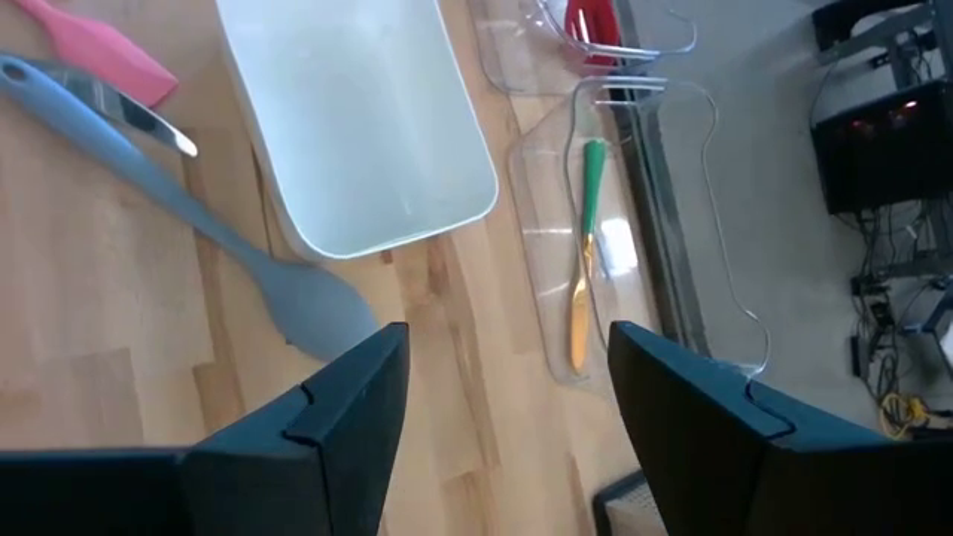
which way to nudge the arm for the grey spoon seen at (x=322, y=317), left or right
left
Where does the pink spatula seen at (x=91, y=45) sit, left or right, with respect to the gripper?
left
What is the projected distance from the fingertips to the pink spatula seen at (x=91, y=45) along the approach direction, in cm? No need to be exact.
23 cm
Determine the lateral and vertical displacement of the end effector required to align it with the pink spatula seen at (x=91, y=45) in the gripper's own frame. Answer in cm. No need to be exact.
left: 25 cm, up: 8 cm
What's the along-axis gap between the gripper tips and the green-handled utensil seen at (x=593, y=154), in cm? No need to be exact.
39 cm
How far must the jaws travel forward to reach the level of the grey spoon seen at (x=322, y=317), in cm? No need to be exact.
21 cm
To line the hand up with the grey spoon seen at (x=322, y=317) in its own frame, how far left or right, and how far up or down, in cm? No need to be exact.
left: 12 cm, down: 10 cm
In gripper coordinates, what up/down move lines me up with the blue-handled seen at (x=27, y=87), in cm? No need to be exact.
up: 5 cm
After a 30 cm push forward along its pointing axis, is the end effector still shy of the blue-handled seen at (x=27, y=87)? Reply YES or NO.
NO
